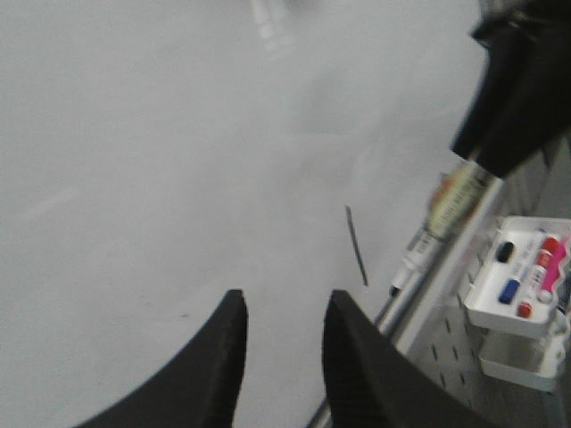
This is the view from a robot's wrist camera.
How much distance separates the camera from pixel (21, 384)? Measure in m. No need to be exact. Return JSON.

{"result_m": 0.15}

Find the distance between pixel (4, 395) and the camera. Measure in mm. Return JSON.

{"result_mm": 150}

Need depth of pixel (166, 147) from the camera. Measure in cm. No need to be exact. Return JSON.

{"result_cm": 20}

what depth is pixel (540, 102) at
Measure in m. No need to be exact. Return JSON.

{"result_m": 0.22}

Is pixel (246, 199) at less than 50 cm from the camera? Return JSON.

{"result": true}

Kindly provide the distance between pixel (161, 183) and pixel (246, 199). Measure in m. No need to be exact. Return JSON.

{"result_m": 0.05}

